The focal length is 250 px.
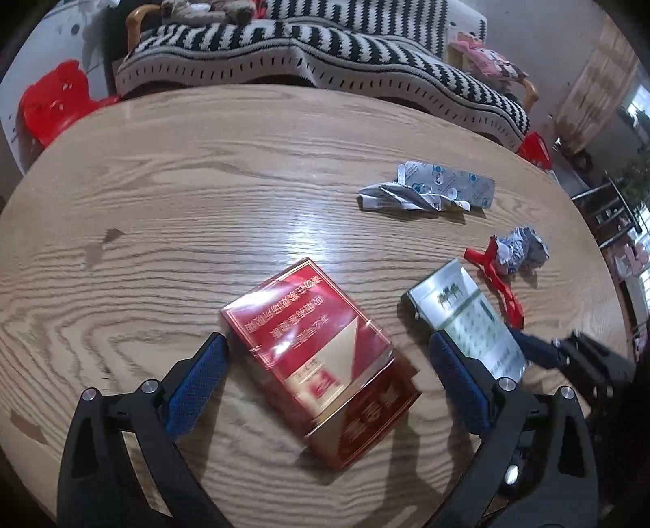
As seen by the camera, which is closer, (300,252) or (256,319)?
(256,319)

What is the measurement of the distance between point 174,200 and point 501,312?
0.898ft

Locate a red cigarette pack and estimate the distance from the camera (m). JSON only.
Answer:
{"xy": [321, 362], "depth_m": 0.102}

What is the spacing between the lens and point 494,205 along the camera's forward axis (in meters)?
0.24

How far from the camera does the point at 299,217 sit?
17.2 cm

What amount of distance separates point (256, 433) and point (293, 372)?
0.145 ft

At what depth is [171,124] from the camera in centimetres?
21.0

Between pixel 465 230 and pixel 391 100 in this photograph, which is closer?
pixel 465 230

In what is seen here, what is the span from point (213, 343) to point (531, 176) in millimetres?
569

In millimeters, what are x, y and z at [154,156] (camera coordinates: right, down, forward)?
(-163, -101, 180)

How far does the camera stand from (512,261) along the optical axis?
0.17 m

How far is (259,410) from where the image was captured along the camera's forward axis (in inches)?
4.18

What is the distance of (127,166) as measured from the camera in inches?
6.64

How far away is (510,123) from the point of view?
70.2 centimetres

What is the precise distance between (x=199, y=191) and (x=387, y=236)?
0.480 ft

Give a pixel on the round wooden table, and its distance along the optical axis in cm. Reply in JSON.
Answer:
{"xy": [203, 195], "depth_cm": 16.7}

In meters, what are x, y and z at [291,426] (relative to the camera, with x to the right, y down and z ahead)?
(-0.017, 0.081, 0.104)

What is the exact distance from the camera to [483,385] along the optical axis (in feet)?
0.22
